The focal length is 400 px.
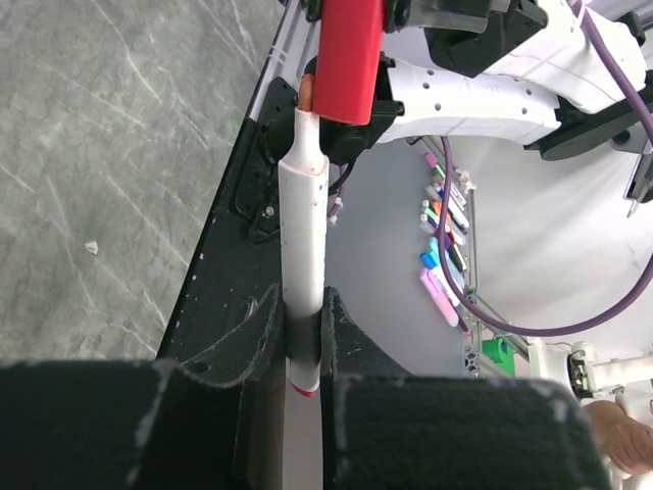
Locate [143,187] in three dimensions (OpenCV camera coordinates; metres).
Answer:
(-0.147, -0.049, 0.322)

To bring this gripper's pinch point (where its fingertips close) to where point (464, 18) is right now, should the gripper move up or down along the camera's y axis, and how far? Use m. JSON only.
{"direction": "up", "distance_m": 0.083}

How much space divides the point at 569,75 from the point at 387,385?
1.234 feet

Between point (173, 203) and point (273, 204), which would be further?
point (273, 204)

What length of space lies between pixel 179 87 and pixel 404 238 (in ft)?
1.247

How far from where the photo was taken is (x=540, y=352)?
840mm

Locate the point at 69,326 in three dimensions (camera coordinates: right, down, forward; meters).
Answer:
(-0.167, 0.051, 0.259)

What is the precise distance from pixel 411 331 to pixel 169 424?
552 millimetres

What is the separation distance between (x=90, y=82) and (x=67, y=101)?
1.10 inches

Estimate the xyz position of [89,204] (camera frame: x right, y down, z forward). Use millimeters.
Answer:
(-171, -31, 288)

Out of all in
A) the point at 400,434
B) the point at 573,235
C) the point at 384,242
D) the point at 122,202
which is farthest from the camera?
the point at 573,235

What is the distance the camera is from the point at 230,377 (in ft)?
0.230

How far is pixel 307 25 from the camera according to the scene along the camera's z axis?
22.50 inches

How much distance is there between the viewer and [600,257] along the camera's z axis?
46.11 inches

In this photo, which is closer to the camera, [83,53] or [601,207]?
[83,53]

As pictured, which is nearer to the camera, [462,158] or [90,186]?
[90,186]

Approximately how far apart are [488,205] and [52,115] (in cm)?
96.8

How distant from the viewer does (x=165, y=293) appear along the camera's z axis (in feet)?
1.029

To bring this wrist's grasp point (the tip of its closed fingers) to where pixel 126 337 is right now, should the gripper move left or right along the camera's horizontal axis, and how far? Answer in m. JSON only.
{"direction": "left", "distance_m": 0.136}

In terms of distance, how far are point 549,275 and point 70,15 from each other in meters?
1.358

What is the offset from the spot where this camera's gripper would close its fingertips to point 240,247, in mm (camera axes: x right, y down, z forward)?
(-74, -18, 227)

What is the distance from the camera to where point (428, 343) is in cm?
59.2

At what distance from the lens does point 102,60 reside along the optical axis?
0.323 meters

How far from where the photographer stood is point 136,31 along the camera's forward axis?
35.4 centimetres

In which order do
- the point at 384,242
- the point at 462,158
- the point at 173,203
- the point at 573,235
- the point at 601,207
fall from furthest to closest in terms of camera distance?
the point at 573,235 > the point at 601,207 > the point at 462,158 > the point at 384,242 > the point at 173,203

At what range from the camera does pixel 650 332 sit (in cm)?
116.2

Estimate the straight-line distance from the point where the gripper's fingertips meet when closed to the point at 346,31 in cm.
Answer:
9.5
